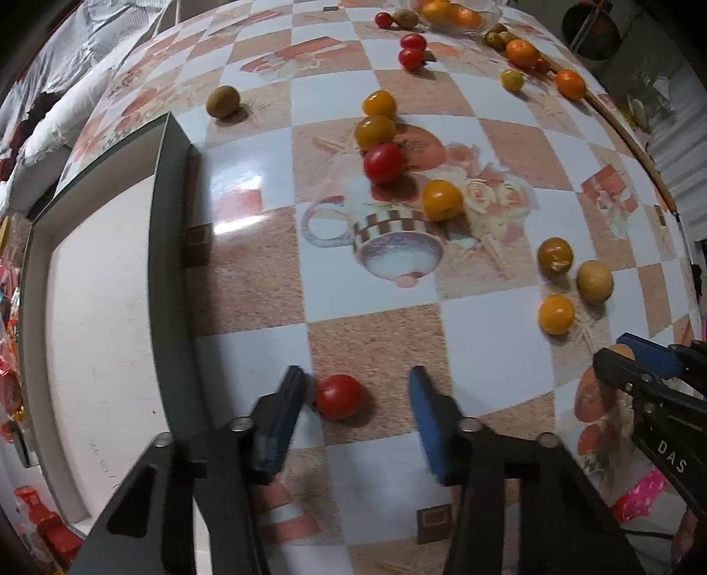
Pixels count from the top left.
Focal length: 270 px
Of the spot at 538,109 and the spot at 311,523, the one farther from the camera is the spot at 538,109.
Of the spot at 504,327 and the spot at 253,110, the camera is closer to the spot at 504,327.
The spot at 466,262 has a depth from the camera of 13.5 cm.
From where the picture was taken, the spot at 157,296 is about 10.0 cm away.
Straight-line distance, the spot at 504,327 to the spot at 311,523: 14.9 cm.
A straight line from the spot at 466,262 to the spot at 538,109 would be 18.8 cm long.
